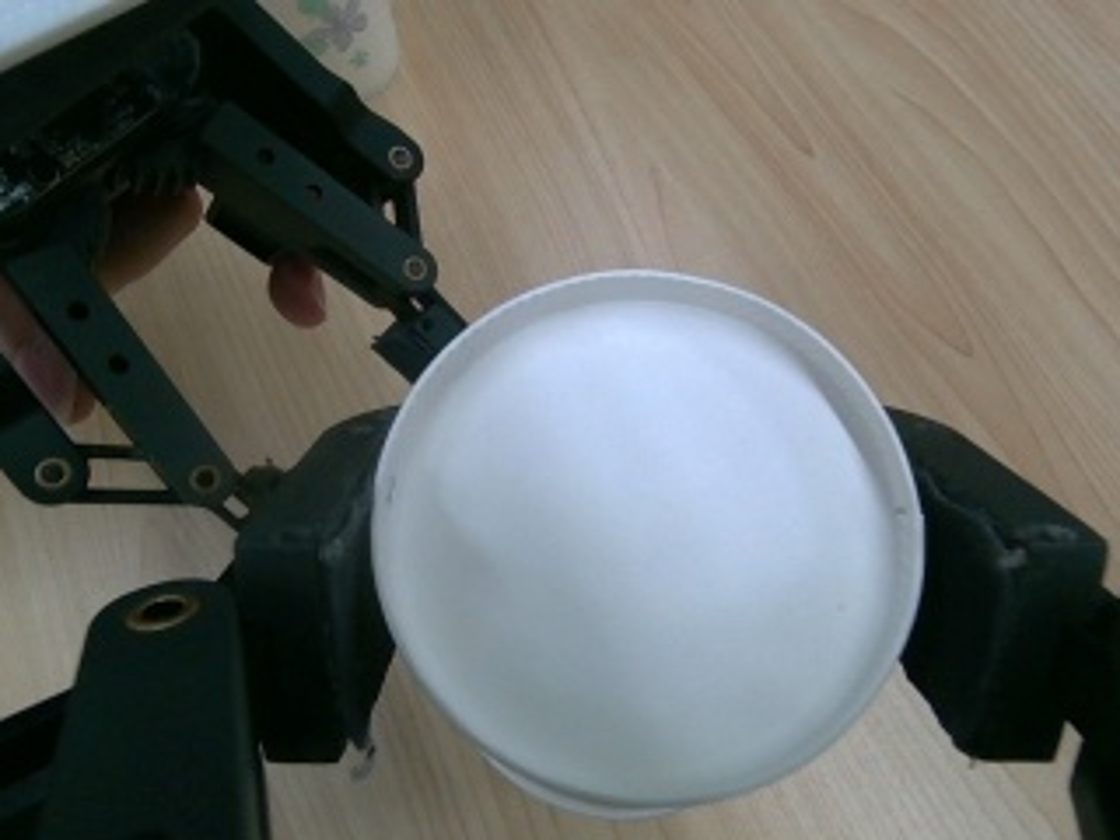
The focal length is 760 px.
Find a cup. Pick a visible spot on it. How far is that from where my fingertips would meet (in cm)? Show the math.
Where the fingertips would meet: pixel (629, 463), depth: about 11.2 cm
Cup: pixel (649, 509), depth: about 7.7 cm
Forward = object depth - fingertip depth = 7.7 - 11.2 = -3.5 cm
Right of the fingertips: about -0.1 cm
Down from the fingertips: about 0.3 cm
Distance = sqrt(forward^2 + right^2 + down^2) = sqrt((-3.5)^2 + (-0.1)^2 + 0.3^2) = 3.5 cm
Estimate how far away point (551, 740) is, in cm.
7.2
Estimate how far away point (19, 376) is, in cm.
11.9
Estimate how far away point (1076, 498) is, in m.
0.252
